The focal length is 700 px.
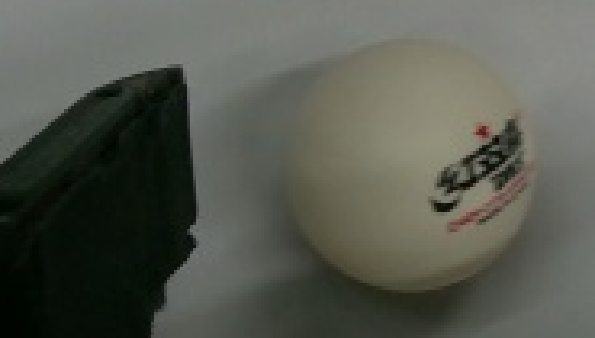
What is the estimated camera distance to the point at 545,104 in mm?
134

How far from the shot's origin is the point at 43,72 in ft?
0.454

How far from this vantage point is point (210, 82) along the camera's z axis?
0.450 feet

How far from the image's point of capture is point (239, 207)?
13.1 cm

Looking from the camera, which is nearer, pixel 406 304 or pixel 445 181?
pixel 445 181

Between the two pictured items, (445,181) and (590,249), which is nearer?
(445,181)

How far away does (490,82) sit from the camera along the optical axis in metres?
0.101

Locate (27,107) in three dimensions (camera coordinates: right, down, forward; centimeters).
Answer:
(-4.9, -1.2, 13.7)

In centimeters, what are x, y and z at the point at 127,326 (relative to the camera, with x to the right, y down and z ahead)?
(-1.9, 1.7, 8.5)

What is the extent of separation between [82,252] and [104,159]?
0.010 metres

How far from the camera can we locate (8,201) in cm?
7.2

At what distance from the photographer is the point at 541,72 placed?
0.136m

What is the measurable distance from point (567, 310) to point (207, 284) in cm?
6.4

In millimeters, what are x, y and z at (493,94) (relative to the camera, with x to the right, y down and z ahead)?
(29, -11, 99)

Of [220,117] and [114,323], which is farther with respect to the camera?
[220,117]

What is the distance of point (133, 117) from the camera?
0.284ft

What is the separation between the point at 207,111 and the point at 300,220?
0.037 meters

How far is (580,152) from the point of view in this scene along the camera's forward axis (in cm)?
13.1

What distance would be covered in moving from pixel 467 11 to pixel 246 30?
46 millimetres

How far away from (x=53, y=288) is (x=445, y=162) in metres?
0.049
